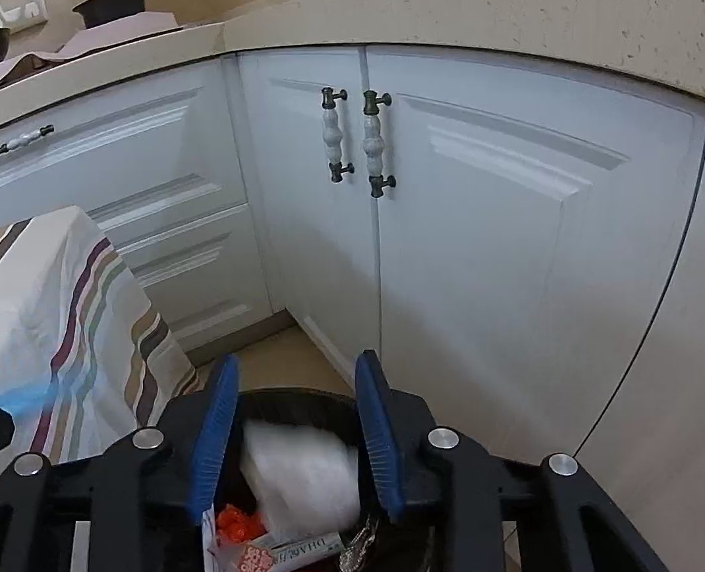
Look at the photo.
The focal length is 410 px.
Let me know the depth of the spot at (x=136, y=413). Answer in centimeters. Just the number.
37.9
Let me know the depth of the spot at (x=314, y=52). Answer in centimeters. Just the number.
44.4
Let me know the depth of the spot at (x=532, y=407). Answer in centimeters. Just the number.
37.4
Let me know the depth of the spot at (x=423, y=52). Answer in centimeters. Just the number.
30.5
